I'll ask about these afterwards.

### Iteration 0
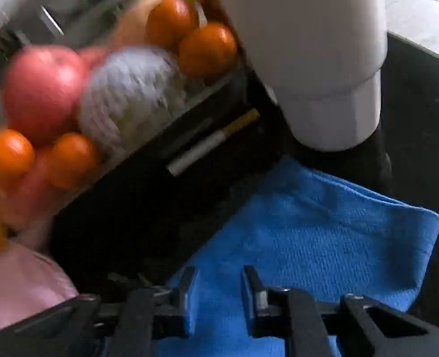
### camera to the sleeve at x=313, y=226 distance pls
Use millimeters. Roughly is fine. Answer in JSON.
{"result_mm": 176}


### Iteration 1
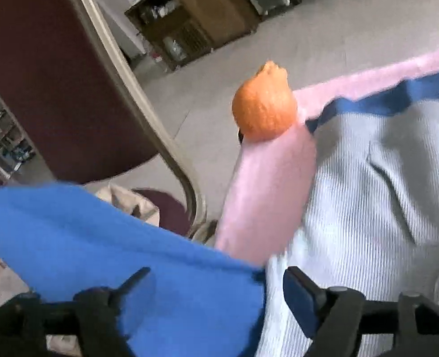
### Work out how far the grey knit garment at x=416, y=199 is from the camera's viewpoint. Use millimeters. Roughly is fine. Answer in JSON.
{"result_mm": 288}

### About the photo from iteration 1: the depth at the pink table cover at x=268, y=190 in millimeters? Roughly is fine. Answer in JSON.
{"result_mm": 434}


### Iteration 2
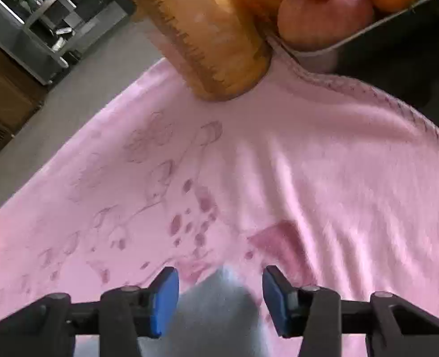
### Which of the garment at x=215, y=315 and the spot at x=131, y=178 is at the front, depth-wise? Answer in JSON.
{"result": "garment at x=215, y=315"}

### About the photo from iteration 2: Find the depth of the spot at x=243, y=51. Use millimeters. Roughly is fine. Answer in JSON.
{"result_mm": 269}

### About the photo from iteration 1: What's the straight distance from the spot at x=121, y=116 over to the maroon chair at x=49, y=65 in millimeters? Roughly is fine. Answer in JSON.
{"result_mm": 160}

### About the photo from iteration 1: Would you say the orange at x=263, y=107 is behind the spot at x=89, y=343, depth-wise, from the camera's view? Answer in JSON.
{"result": true}

